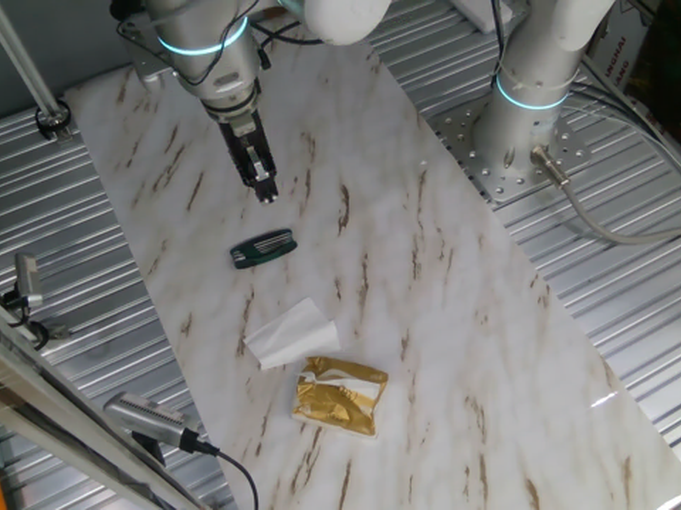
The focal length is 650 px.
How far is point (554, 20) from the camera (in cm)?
92.5
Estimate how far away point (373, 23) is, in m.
0.66
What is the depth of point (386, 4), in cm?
65.5
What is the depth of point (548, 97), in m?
1.07
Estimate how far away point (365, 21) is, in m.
0.65
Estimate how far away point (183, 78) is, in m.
0.75
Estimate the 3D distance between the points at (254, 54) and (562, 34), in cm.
46.3
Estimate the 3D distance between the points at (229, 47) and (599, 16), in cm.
55.7
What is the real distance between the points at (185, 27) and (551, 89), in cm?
62.2
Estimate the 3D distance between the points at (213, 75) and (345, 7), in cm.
18.9
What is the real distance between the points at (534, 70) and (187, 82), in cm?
55.0
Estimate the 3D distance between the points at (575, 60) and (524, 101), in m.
0.10
